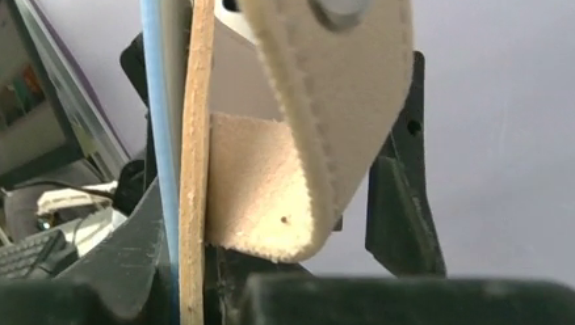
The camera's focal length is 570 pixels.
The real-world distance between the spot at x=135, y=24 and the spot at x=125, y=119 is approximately 132 millimeters.
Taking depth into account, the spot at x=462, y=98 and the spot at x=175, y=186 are 630 millimeters apart.
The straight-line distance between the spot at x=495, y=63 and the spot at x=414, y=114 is 421 millimeters.
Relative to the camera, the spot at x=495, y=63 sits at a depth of 651 millimeters.
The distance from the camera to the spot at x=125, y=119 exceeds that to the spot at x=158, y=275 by 659 millimeters.
